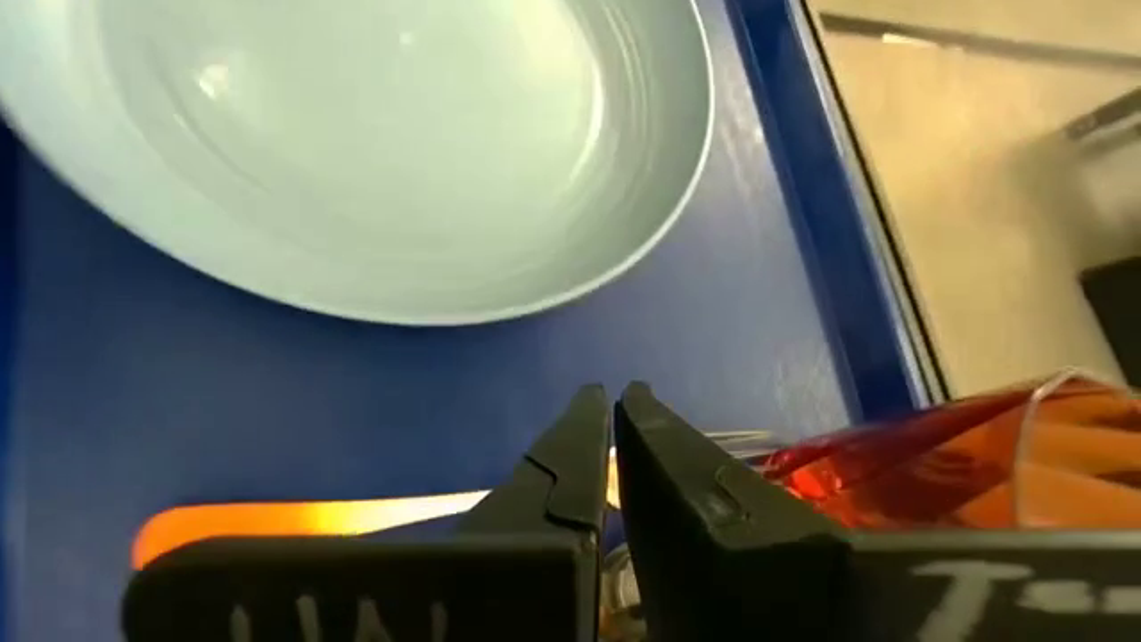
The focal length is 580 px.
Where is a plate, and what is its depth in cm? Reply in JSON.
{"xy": [414, 161], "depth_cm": 23.1}
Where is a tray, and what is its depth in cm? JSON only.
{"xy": [197, 393], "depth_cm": 18.5}
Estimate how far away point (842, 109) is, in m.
0.30
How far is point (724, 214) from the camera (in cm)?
29.1
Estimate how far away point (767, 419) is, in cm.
26.8
